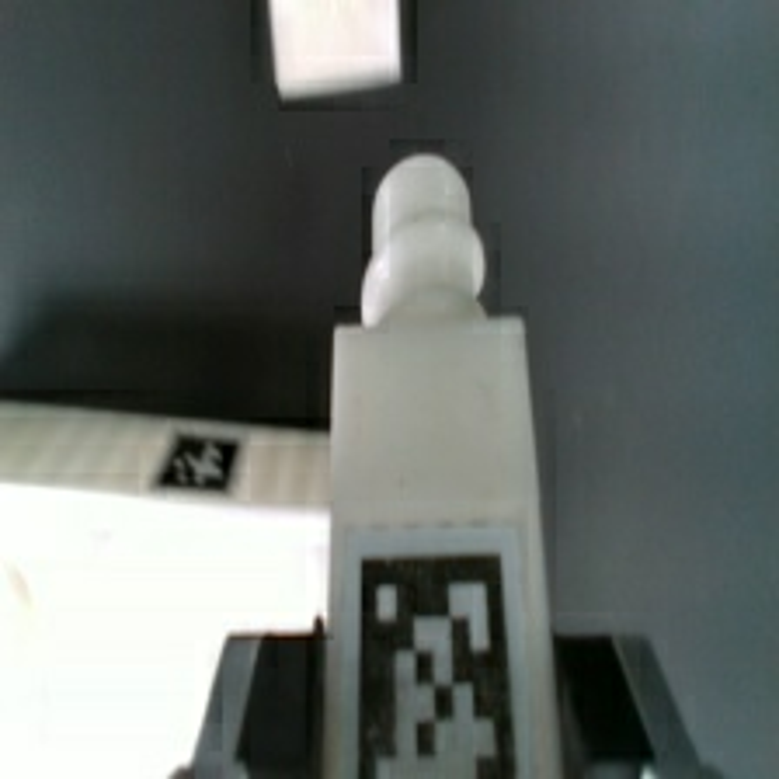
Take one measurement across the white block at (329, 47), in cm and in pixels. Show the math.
Real span ≈ 2.9 cm
Edges: (271, 51), (396, 43)
Span in the image = √((396 − 271)² + (51 − 43)²) = 125 px
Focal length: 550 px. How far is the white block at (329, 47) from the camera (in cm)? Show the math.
Depth = focal length × real span ÷ span in the image = 550 × 2.9 ÷ 125 = 12.8 cm
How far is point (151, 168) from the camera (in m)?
0.163
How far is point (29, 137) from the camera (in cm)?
15.8
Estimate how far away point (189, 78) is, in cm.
15.8
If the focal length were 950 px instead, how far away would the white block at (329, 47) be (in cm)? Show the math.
Depth = focal length × real span ÷ span in the image = 950 × 2.9 ÷ 125 = 22.0 cm
